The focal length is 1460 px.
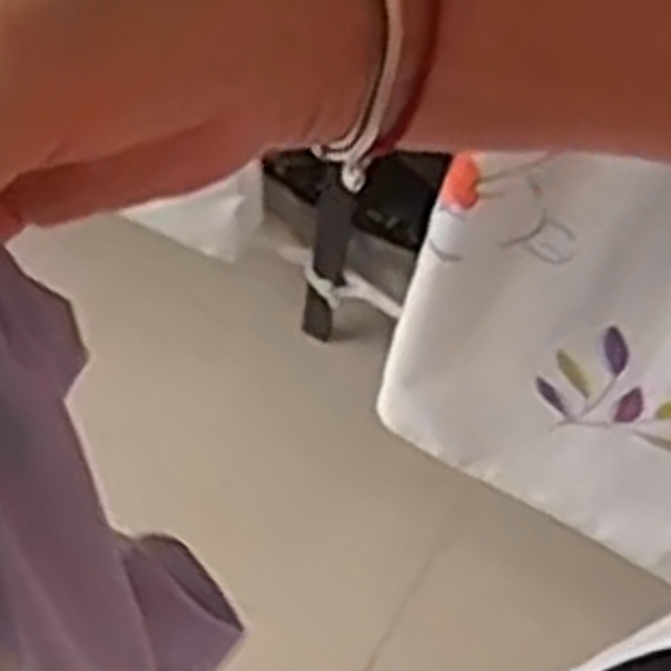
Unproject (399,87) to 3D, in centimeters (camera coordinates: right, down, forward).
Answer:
(1.3, -5.0, 30.5)

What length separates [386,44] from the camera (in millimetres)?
294

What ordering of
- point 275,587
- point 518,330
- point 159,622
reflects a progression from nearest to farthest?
point 159,622
point 518,330
point 275,587

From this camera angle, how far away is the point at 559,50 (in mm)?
311

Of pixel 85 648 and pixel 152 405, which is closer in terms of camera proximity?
pixel 85 648

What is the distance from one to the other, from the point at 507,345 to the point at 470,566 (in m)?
0.317

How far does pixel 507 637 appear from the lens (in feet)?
4.589

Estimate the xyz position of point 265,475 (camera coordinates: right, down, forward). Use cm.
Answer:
(-7.0, 14.0, 146.2)

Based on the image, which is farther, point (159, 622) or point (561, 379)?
point (561, 379)

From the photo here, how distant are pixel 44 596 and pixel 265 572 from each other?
3.800 feet

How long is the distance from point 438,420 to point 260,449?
248 mm

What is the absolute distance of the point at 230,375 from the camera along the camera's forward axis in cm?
147.0

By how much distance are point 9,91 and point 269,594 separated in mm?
1235

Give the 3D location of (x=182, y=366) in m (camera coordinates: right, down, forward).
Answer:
(-0.154, 0.031, 1.468)

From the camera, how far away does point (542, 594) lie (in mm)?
1406

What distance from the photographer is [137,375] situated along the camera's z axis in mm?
1472

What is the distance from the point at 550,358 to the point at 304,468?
365 millimetres

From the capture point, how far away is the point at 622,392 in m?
1.171

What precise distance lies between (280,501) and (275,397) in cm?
10.4

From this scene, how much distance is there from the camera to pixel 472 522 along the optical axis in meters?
1.429

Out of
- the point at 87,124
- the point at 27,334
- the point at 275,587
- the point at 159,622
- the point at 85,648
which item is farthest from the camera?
the point at 275,587

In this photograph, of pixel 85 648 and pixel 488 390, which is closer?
pixel 85 648

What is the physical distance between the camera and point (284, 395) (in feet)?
4.800
